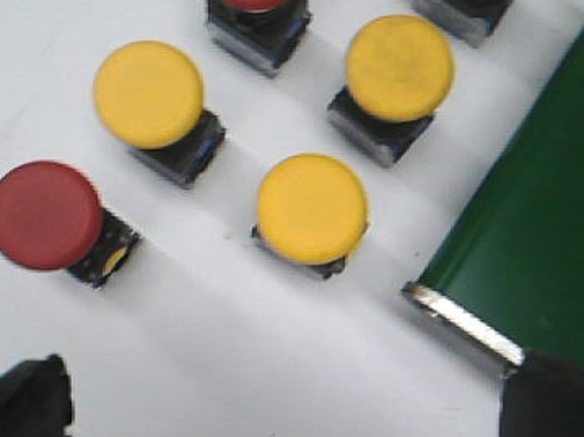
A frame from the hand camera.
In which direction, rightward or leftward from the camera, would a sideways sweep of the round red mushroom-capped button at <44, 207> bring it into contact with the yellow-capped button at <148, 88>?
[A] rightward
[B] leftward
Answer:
A
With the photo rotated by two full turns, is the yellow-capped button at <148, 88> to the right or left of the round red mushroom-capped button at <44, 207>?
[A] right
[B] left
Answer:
A
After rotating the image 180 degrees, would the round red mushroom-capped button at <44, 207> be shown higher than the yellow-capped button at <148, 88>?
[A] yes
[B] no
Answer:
A
